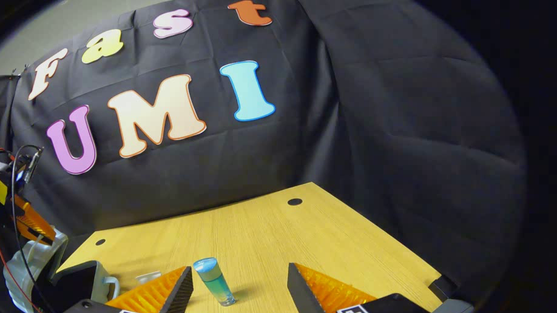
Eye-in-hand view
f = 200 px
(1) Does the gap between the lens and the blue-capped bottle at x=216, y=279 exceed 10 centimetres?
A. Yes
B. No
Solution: A
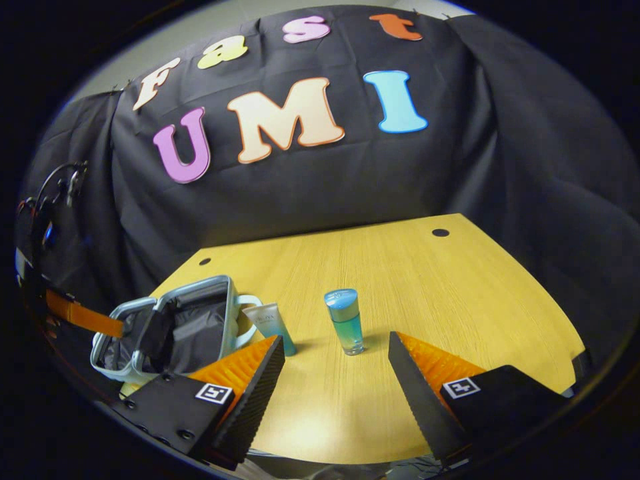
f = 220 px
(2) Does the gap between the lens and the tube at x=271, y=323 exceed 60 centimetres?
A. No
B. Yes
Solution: A
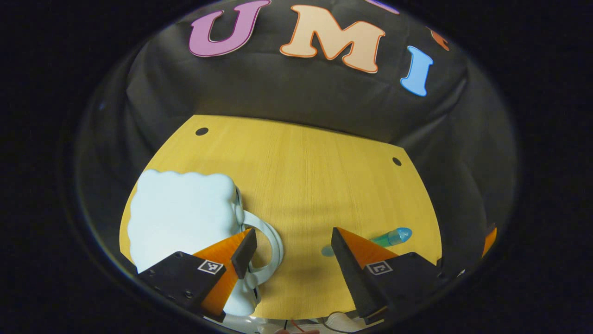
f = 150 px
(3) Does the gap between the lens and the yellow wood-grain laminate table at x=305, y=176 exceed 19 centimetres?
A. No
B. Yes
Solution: B
